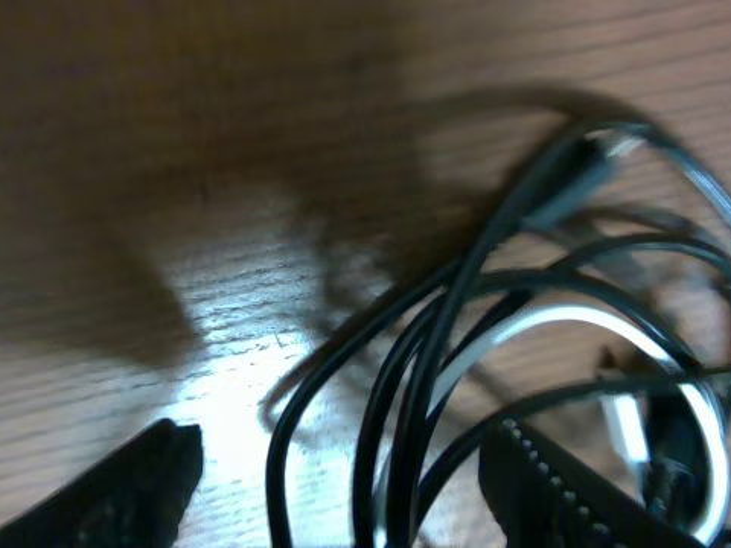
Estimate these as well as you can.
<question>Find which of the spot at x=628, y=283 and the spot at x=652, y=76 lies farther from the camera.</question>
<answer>spot at x=628, y=283</answer>
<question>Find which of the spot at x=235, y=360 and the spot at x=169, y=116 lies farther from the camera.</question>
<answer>spot at x=235, y=360</answer>
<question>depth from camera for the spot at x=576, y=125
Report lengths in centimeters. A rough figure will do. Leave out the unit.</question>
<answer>11</answer>
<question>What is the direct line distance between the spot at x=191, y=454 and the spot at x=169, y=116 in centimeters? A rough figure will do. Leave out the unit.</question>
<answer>7</answer>
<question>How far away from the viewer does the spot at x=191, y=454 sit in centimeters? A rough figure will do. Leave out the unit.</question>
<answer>11</answer>
